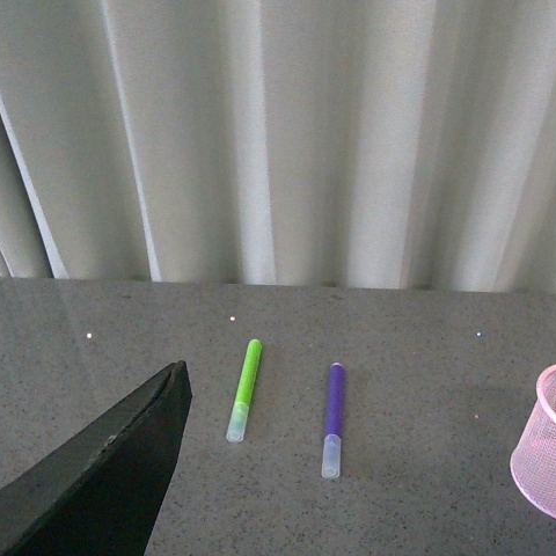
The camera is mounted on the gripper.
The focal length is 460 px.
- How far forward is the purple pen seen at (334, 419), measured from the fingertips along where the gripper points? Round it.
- It's 24 cm.
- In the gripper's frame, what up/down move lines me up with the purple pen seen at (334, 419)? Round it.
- Shift 26 cm down.
